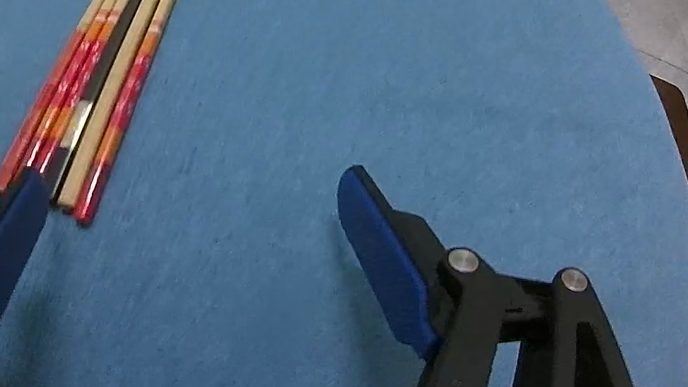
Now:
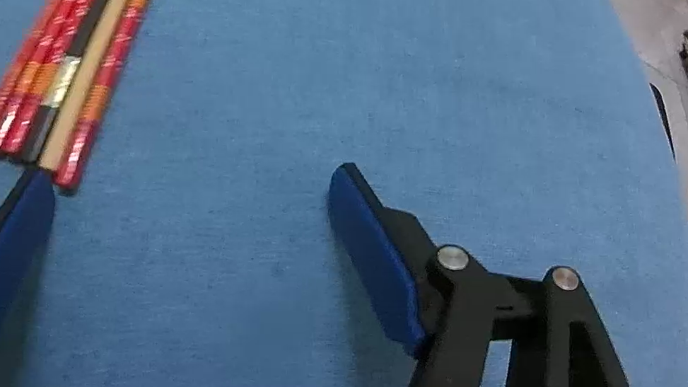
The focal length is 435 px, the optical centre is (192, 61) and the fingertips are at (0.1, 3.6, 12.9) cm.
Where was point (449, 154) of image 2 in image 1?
[432, 178]
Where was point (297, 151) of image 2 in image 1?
[289, 184]
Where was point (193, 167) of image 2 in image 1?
[197, 201]
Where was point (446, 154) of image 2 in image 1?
[429, 178]
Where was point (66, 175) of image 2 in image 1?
[82, 210]
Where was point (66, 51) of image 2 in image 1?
[81, 96]
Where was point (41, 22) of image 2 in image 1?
[58, 70]
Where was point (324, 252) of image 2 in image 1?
[320, 275]
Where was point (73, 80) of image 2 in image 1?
[87, 123]
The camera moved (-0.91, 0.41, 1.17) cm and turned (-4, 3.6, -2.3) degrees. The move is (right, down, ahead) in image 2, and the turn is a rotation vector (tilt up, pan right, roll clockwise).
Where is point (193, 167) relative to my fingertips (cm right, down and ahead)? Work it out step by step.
Same point in image 1: (197, 201)
Lens distortion: small
Without the rotation = (197, 201) rotated by (4, -3.6, 2.3) degrees = (165, 168)
Disparity in x = 165 - 193 = -28 px
Pixels from centre = 165 - 192 = -27 px
Depth = (focal length · move right - pixels from centre · move ahead) / disparity = (435 · (-0.91) - (-27) · 1.17) / (-28) = (-395.85 - (-31.59)) / (-28) = -364.26 / (-28) = 13.0 cm
Right of the camera = (x - centre x) · depth / focal length = (193 - 192) · 13.0 / 435 = 0.0 cm
Down from the camera = (y - centre y) · depth / focal length = (167 - 61) · 13.0 / 435 = 3.2 cm
Offset = (right, down, depth) - fingertips = (0.0, 3.2, 13.0) - (0.1, 3.6, 12.9) = (-0.1, -0.4, 0.1) cm
Is that point where the fingertips would close? yes
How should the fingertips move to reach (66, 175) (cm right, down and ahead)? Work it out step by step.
Same point in image 1: (82, 210)
Lens distortion: too large to triangulate
Depth by eye ≈ 12.3 cm
Right of the camera ≈ -3.8 cm
Down from the camera ≈ 3.4 cm
Offset = (right, down, depth) - fingertips = (-3.8, 3.4, 12.3) - (0.1, 3.6, 12.9) = (-3.9, -0.2, -0.6) cm
Is that point where the fingertips would close? maybe
